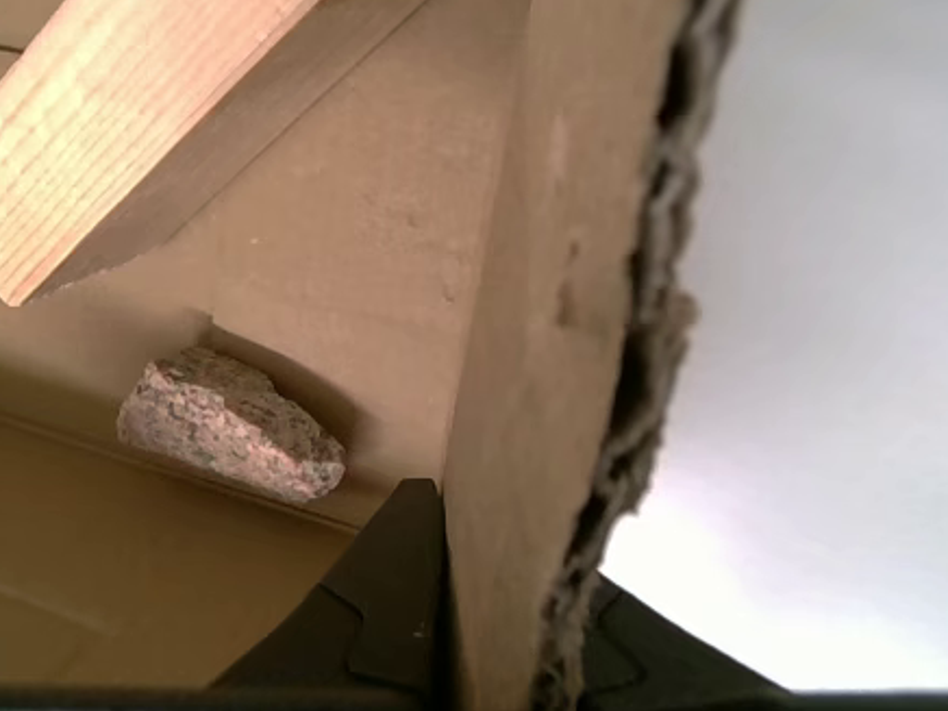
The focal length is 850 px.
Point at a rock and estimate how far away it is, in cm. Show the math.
Pixel: (207, 412)
Opposite edges: (137, 385), (342, 459)
Size in the image = sqrt((342 - 137)**2 + (459 - 385)**2) = 218 px
True size ~ 6.2 cm
Distance = focal length * true size / size in the image = 850 * 6.2 / 218 = 24.2 cm
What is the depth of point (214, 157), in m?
0.201
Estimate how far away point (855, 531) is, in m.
0.215
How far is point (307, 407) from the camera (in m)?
0.250
